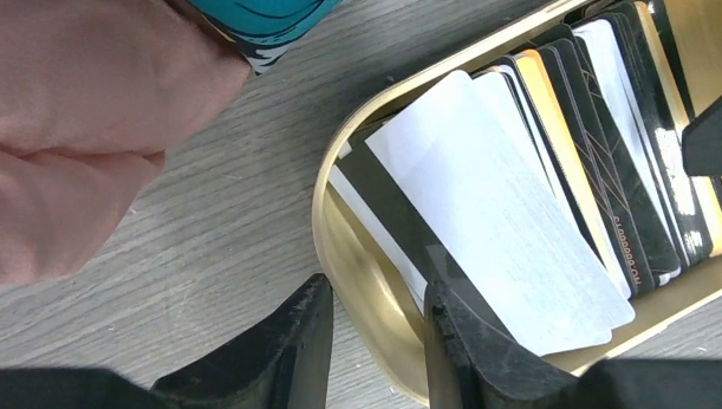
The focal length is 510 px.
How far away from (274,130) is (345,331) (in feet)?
0.251

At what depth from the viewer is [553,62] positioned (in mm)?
146

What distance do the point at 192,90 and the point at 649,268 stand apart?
14.3cm

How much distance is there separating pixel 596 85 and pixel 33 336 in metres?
0.201

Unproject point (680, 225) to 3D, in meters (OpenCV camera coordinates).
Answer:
(0.102, 0.007, 0.158)

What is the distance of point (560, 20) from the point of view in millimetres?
150

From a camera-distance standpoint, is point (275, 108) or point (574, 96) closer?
point (574, 96)

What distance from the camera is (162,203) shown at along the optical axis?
0.173 metres

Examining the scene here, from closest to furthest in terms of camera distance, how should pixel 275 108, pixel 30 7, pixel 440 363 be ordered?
pixel 30 7, pixel 440 363, pixel 275 108

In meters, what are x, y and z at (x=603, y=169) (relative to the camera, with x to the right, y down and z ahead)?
(0.074, -0.011, 0.152)

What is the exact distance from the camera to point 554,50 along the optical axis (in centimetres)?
14.6

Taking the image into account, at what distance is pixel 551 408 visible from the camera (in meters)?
0.042

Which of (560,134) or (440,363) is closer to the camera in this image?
(440,363)

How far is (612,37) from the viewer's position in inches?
5.83

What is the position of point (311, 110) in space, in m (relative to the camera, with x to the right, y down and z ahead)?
(-0.016, -0.031, 0.172)

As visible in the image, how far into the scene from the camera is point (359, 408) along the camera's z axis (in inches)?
7.62

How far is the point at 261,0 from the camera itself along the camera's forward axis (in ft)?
0.286

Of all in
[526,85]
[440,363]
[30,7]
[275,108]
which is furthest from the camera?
[275,108]

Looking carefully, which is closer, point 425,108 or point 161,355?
point 425,108

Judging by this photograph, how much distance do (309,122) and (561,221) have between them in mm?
86

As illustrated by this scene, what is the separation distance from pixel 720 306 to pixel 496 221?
124 millimetres

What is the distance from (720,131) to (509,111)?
0.170ft

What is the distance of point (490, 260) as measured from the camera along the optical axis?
152 mm
